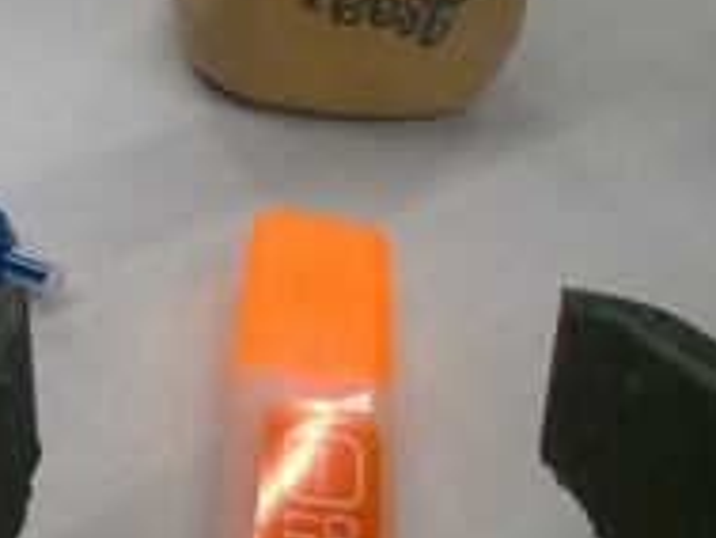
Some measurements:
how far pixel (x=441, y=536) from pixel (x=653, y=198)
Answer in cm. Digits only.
11
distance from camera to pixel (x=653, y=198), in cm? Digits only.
21
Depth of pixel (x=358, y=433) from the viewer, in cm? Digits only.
13
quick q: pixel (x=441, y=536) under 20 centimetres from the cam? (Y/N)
Y
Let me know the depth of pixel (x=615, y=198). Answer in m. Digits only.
0.21
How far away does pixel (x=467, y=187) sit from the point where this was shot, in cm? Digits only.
20
